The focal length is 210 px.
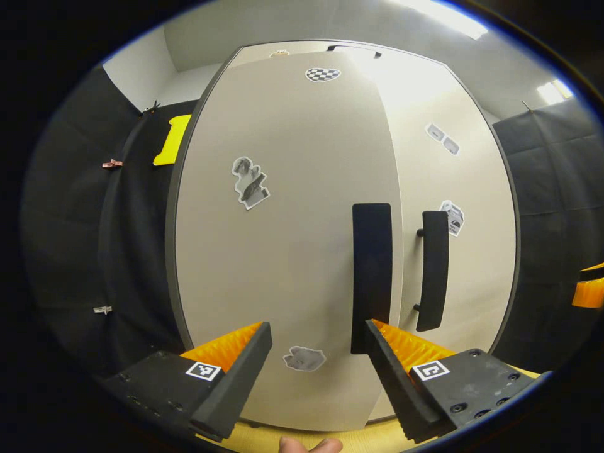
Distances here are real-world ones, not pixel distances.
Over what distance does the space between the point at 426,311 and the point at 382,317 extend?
0.059 meters

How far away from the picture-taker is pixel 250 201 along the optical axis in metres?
0.192

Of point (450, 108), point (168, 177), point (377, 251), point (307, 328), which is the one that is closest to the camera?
point (377, 251)

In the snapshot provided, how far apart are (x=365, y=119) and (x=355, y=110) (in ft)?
0.064

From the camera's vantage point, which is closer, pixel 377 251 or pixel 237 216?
pixel 377 251

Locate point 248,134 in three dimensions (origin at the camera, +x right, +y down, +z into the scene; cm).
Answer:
(-6.2, -11.7, 20.1)

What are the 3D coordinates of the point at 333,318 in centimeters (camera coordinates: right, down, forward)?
(2.8, 9.8, 16.9)

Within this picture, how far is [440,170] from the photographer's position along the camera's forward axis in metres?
0.198

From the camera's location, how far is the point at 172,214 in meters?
0.201

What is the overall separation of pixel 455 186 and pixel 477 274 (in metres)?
0.135

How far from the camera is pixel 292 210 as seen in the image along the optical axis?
185mm

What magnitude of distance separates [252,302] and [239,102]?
0.905ft

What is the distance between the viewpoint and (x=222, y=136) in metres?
0.206

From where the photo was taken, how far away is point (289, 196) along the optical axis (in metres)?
0.187

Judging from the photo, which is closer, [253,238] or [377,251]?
[377,251]

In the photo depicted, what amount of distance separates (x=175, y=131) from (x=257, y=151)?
806mm

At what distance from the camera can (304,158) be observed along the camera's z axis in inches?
7.43

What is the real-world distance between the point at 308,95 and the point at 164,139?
812 mm

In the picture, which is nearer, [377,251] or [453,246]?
[377,251]

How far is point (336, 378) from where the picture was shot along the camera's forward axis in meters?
0.160

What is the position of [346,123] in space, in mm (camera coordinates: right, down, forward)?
(46, -126, 186)

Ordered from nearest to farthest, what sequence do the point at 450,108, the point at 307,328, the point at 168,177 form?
the point at 307,328, the point at 450,108, the point at 168,177

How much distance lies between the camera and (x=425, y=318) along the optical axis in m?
0.147
